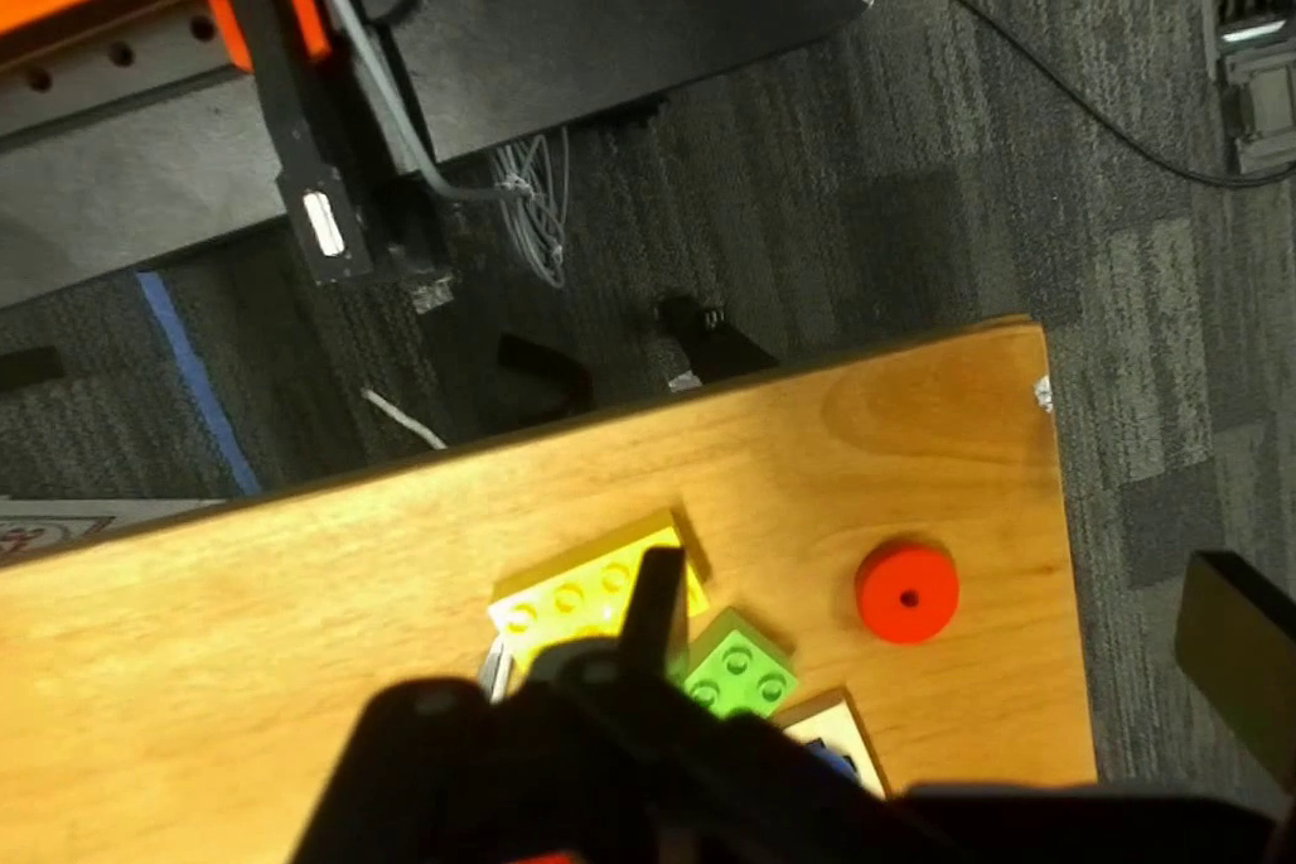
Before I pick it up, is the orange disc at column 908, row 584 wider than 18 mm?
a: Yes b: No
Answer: a
